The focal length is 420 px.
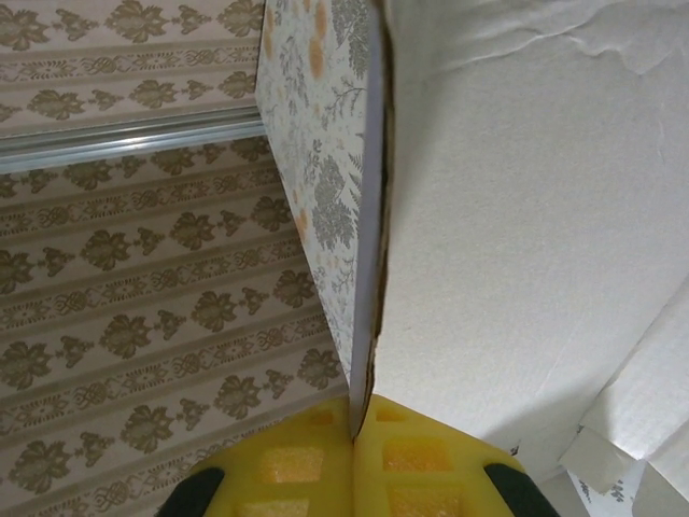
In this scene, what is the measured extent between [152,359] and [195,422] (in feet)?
0.383

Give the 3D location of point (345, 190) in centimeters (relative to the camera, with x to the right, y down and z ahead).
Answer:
(-0.3, -7.3, 45.2)

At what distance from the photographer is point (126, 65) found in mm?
582

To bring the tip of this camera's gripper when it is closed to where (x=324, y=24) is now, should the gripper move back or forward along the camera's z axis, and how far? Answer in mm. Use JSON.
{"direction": "forward", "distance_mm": 302}

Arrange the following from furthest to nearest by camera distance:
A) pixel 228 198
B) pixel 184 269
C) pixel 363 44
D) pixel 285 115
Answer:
pixel 228 198 > pixel 184 269 > pixel 285 115 > pixel 363 44

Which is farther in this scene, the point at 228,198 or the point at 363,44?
the point at 228,198

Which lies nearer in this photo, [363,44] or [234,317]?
[363,44]

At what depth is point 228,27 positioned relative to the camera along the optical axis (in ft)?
1.902

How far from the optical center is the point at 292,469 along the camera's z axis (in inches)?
2.84

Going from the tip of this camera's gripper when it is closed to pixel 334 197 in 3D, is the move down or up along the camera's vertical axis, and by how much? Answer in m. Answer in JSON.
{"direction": "up", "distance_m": 0.105}

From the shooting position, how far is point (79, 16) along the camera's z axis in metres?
0.493

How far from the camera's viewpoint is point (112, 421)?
601mm

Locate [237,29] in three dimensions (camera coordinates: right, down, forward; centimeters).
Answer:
(-15.6, -32.3, 58.9)

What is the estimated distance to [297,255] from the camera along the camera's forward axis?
74.7 centimetres

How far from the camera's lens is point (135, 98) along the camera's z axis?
0.647m

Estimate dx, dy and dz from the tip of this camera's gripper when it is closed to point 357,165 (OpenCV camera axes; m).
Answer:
(0.009, -0.125, 0.312)

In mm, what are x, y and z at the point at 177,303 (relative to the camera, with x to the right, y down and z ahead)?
(-273, 72, 670)

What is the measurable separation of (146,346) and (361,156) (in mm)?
465

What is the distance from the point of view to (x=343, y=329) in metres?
0.577

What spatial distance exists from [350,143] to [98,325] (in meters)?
0.488

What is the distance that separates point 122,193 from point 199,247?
154 mm

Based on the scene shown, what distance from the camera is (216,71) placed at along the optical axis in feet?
2.144

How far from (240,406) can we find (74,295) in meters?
0.303

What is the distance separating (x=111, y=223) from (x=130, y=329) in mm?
175

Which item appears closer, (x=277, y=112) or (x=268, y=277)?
(x=277, y=112)

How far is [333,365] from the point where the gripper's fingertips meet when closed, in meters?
0.635

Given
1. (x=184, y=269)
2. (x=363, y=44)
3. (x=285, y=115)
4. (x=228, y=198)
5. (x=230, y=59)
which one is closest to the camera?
(x=363, y=44)
